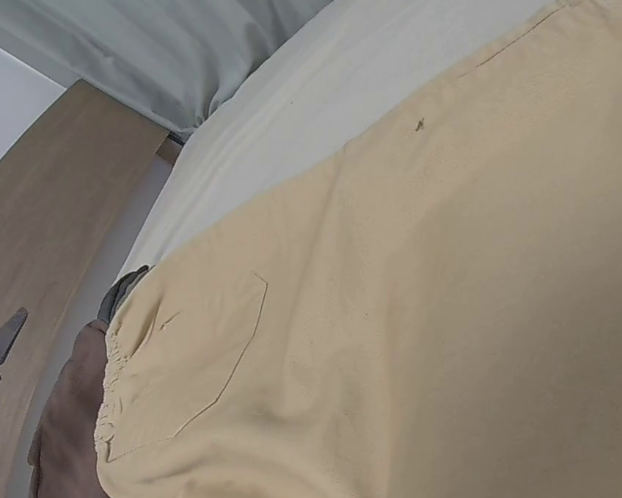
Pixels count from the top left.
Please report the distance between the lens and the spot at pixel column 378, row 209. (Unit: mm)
About 199 mm.
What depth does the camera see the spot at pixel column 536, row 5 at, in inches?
8.2 in from the camera.
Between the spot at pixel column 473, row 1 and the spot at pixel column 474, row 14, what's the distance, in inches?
Estimated: 1.3 in.
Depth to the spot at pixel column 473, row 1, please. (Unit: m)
The depth is 0.286 m.
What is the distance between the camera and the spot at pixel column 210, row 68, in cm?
Close to 125.1 cm.
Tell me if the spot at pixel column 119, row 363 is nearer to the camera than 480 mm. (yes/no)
Yes.
